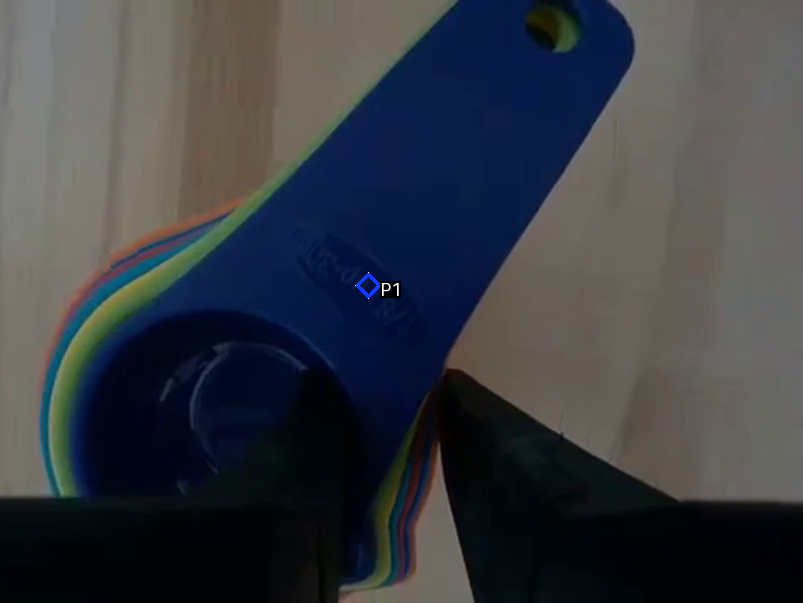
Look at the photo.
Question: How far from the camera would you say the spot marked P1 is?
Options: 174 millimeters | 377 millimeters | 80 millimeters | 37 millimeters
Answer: 80 millimeters

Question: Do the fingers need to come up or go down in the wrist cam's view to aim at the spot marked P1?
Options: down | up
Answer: up

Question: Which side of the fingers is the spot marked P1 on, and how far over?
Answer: 8 millimeters left

